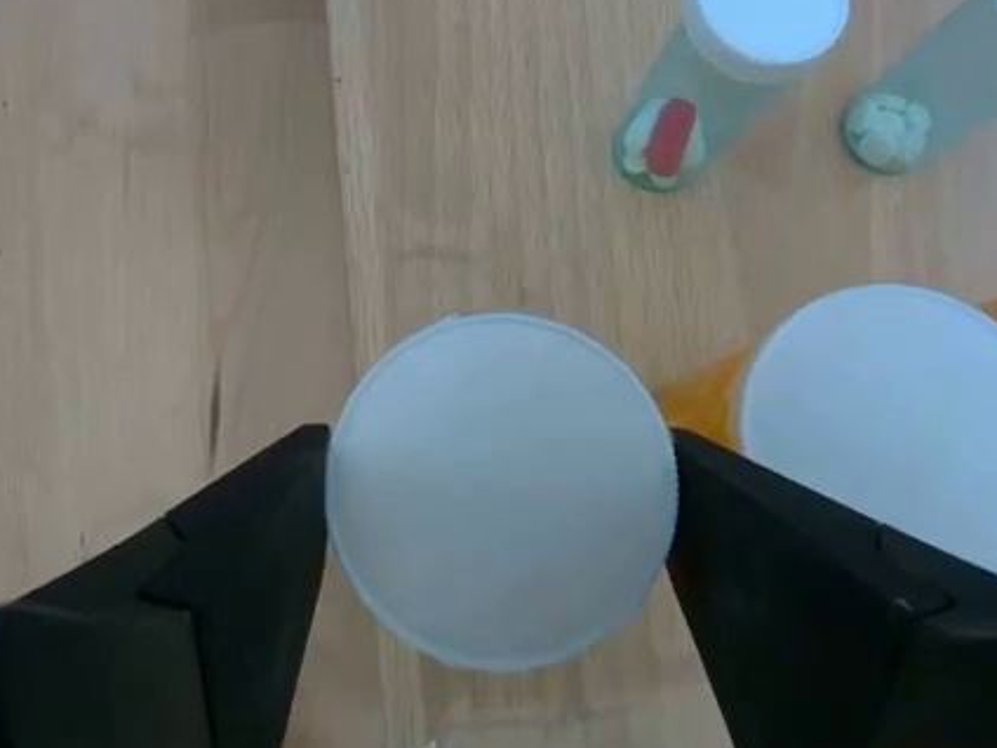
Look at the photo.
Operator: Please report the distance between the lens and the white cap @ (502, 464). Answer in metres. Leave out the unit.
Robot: 0.097
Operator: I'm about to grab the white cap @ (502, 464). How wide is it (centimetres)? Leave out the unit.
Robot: 4.4
